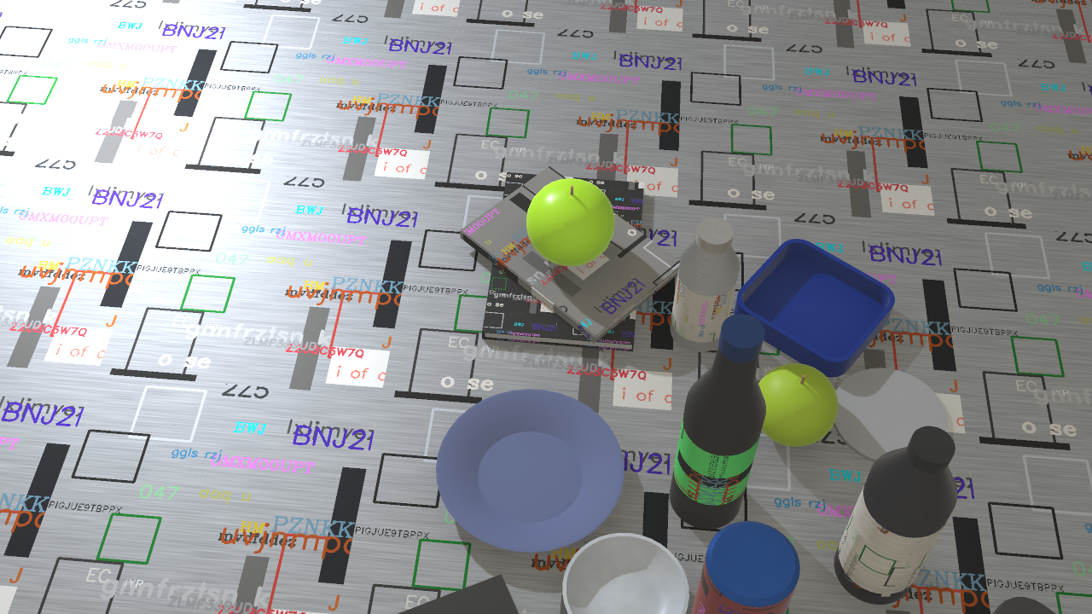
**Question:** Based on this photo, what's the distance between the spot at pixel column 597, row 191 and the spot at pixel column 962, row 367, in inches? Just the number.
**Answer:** 14.4

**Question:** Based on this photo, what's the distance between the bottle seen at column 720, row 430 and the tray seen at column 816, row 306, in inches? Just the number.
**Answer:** 11.6

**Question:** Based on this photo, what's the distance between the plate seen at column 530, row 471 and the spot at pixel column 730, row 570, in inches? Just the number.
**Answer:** 9.3

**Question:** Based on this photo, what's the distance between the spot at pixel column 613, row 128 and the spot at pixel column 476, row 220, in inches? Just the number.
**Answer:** 8.1

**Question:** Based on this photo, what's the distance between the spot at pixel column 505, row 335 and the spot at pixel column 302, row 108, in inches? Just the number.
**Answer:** 14.7

